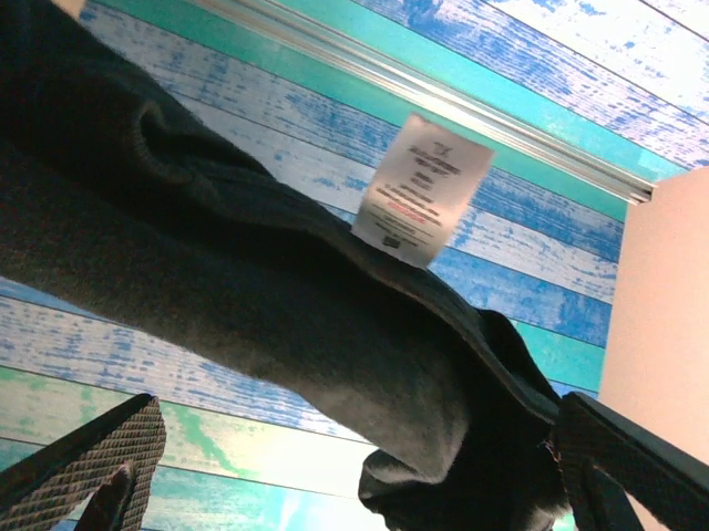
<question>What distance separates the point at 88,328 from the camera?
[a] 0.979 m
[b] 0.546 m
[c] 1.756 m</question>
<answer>b</answer>
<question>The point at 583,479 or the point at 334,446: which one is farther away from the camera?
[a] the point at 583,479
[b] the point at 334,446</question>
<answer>b</answer>
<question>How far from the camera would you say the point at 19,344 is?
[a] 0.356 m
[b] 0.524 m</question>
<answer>b</answer>
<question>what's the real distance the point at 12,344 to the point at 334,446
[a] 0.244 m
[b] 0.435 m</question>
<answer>b</answer>
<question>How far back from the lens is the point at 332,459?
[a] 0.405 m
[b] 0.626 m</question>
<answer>b</answer>
